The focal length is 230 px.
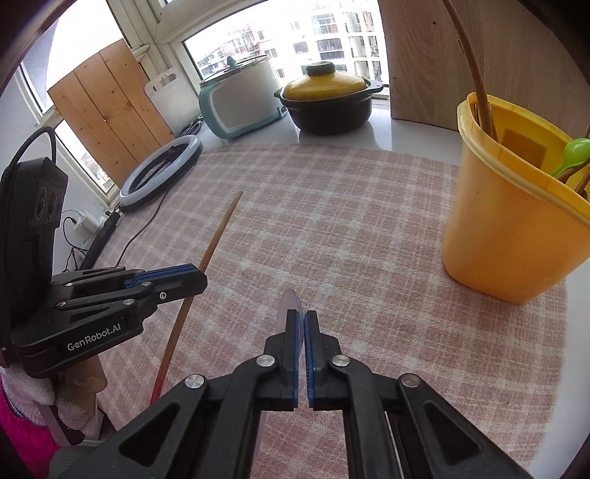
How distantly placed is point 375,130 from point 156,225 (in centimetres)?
42.1

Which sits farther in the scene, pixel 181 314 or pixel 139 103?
pixel 139 103

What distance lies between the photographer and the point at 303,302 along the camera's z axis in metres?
0.209

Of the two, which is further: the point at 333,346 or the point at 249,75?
the point at 249,75

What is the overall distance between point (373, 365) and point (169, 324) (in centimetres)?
22.8

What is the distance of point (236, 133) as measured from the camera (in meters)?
0.426

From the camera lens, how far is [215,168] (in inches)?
15.27

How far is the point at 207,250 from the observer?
0.271 m

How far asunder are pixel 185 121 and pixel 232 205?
0.557 meters

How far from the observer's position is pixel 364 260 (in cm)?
21.4

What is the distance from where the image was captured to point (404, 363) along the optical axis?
0.155 meters

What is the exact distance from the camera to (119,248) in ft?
1.178

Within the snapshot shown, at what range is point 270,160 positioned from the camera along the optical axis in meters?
0.348

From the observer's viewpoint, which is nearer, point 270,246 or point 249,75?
point 270,246

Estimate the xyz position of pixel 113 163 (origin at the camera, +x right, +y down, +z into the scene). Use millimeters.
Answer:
(-510, -259, 434)

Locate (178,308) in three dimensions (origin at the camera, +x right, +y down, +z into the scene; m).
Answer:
(-0.143, 0.064, 0.242)

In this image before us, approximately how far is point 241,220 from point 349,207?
13.9 centimetres
